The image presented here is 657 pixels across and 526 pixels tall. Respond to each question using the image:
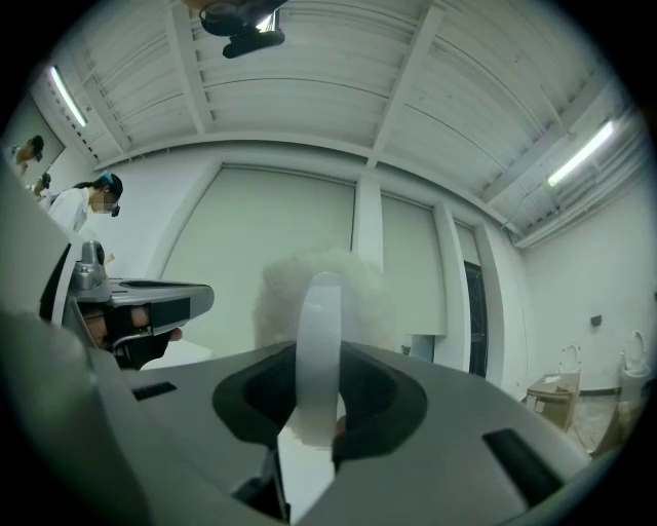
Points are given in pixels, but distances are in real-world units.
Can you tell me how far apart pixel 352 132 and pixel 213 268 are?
1839 mm

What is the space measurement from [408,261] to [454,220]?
1275 mm

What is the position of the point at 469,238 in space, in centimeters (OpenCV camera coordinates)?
(210.7, -38.9, 182.8)

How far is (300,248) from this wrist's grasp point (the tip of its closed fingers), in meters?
1.17

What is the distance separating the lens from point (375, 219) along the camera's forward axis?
1.32 metres

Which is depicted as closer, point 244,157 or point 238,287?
point 238,287

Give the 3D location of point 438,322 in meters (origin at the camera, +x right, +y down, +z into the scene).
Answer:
(1.042, 0.541, 1.236)

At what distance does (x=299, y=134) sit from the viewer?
124.4cm

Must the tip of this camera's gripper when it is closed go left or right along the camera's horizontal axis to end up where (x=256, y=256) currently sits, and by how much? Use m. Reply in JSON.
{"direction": "left", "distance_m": 0.553}

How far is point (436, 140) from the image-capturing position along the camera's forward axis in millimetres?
1192

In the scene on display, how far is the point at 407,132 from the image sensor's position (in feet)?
3.96

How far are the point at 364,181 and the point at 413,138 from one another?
29.01 inches

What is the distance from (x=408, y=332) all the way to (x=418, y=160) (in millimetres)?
1858

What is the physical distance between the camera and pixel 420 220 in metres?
1.65

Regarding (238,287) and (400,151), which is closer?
(238,287)

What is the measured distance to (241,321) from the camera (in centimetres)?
94.1

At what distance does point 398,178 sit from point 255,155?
1577 millimetres

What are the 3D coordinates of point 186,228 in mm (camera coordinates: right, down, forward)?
(-1255, -320, 1064)

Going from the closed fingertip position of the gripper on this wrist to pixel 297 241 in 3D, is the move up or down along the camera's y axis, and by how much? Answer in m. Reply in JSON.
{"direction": "up", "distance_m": 0.242}

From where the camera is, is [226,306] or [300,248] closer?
[226,306]

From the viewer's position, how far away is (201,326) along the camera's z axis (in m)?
0.85

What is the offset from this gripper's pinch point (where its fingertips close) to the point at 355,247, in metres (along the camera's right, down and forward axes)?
(0.227, -0.197, 1.135)

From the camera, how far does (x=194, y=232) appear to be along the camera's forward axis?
107.1 cm

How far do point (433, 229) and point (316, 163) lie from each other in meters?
1.54

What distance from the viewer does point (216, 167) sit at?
1.27m
